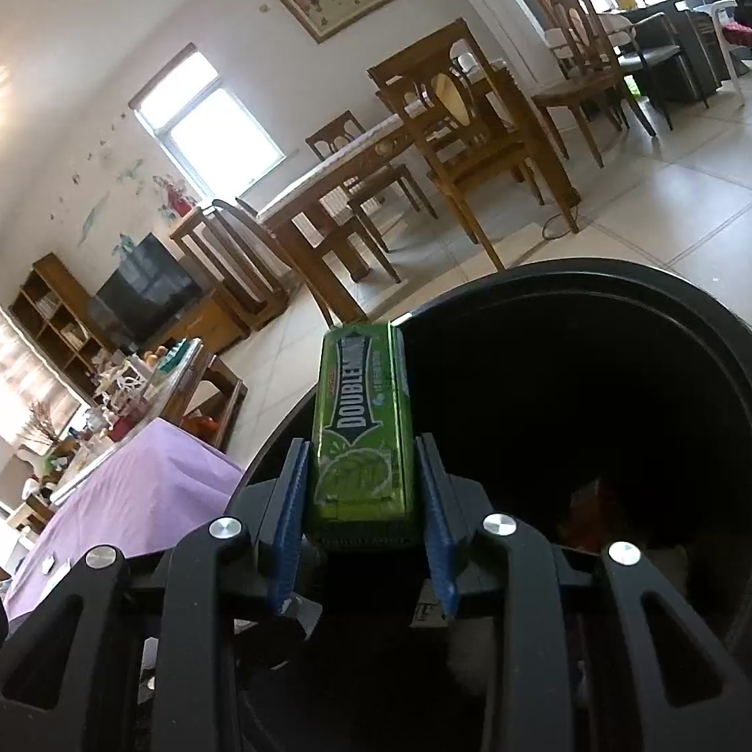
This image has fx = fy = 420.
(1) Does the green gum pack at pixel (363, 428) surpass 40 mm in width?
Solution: no
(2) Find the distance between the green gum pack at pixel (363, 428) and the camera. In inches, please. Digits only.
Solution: 4.8
